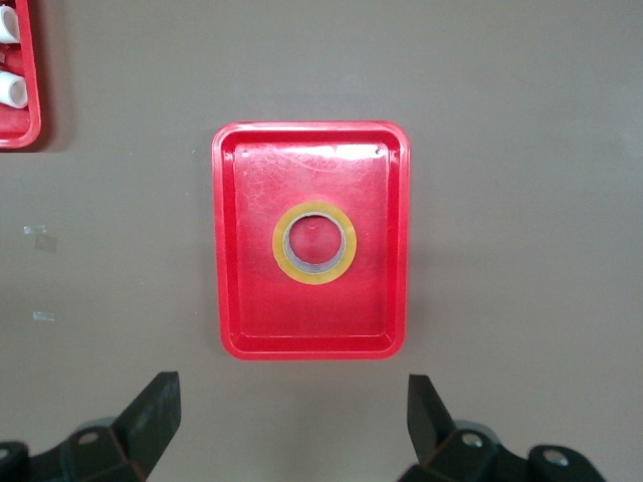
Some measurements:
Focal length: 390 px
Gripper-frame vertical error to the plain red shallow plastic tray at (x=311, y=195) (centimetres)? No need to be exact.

up: 8 centimetres

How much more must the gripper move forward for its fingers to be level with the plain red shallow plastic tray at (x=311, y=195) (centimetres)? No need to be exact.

~40 centimetres

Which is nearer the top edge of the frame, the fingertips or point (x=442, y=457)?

the fingertips

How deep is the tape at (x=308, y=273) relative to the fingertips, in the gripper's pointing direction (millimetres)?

~359 millimetres

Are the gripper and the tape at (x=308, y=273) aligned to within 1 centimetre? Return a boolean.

false

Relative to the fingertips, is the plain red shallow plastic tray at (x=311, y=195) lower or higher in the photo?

higher

